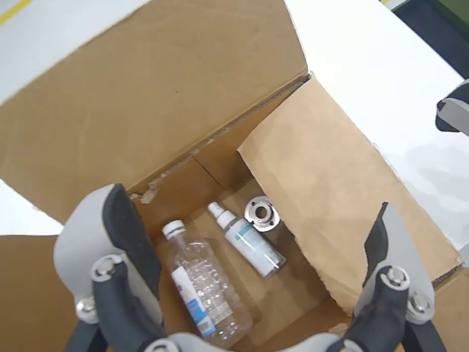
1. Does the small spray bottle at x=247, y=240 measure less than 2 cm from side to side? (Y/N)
N
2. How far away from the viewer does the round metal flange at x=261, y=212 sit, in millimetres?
Looks like 395 mm.
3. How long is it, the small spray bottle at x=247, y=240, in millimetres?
Looks like 146 mm.
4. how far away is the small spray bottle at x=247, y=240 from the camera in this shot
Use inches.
The camera is 14.0 in from the small spray bottle at x=247, y=240.
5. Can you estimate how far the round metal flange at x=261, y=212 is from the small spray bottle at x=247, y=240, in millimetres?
Close to 58 mm.
